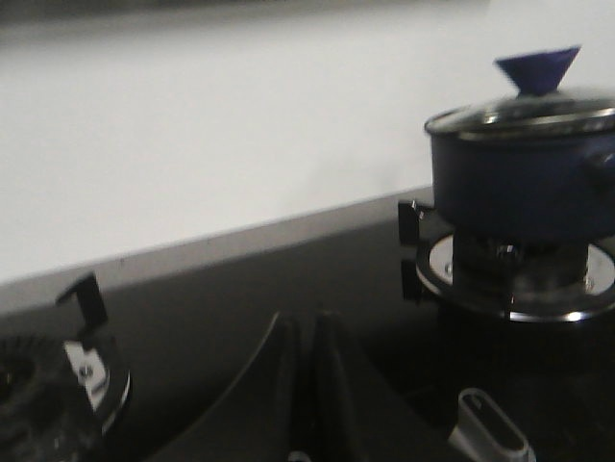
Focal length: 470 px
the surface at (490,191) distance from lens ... 34.8 centimeters
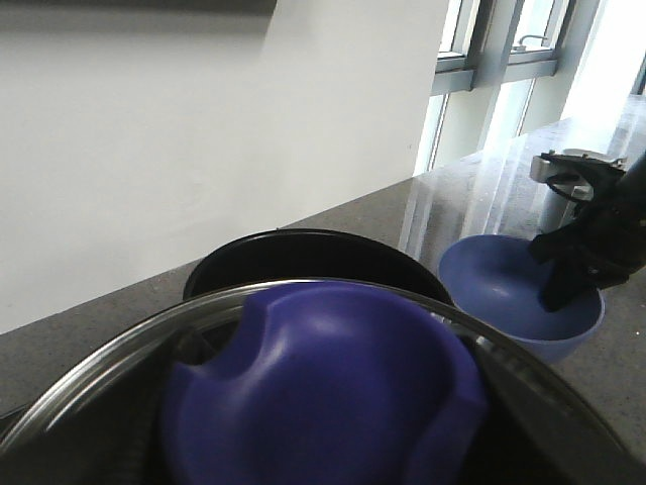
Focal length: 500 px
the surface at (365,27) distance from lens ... 65.6 centimeters
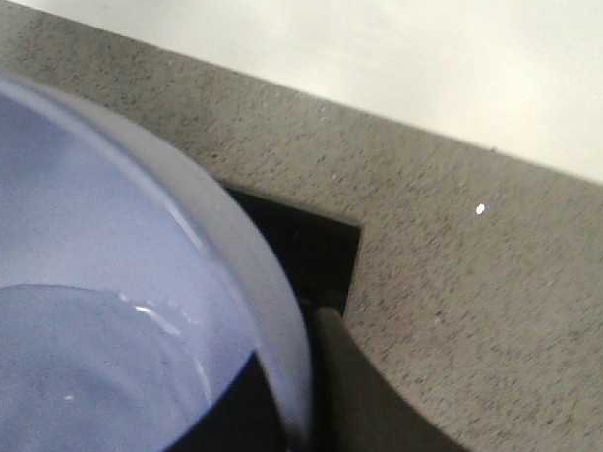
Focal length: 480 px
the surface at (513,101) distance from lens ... 37.8 centimeters
